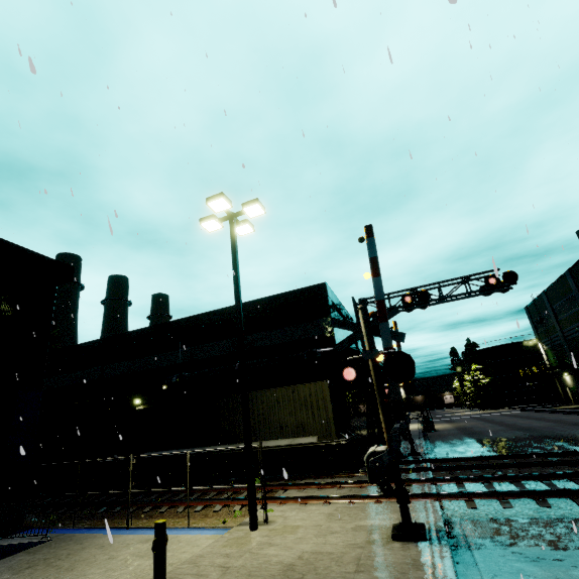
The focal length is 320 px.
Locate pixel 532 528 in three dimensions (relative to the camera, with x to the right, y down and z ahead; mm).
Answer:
(5437, 5391, 7344)

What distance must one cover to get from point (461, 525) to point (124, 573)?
774 cm

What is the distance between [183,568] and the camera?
6.38 metres

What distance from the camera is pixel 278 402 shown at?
1590 centimetres

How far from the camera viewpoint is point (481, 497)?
8.86 metres

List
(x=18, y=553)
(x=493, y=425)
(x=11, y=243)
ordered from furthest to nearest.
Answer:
(x=493, y=425), (x=11, y=243), (x=18, y=553)

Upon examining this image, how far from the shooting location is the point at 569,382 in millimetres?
44781

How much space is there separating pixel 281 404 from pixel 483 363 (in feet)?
219

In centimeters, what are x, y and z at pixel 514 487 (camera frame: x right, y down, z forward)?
(683, 606, 994)

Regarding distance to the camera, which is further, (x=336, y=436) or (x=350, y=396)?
(x=350, y=396)

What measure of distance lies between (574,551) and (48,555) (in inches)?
480

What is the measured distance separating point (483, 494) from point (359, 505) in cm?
337

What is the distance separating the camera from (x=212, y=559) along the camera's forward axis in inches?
263

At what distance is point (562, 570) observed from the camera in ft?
18.1

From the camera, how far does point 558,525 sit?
7366 millimetres

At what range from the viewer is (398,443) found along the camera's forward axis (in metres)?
7.21

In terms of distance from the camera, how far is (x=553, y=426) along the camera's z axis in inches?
1042

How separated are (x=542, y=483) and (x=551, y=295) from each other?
143 ft

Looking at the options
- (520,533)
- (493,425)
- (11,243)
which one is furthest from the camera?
(493,425)

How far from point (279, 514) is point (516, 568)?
5.89m

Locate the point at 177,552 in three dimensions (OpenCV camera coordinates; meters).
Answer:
(-2.74, 6.39, 7.56)

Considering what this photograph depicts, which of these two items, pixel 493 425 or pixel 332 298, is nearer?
pixel 332 298

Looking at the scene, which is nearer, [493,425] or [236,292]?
[236,292]
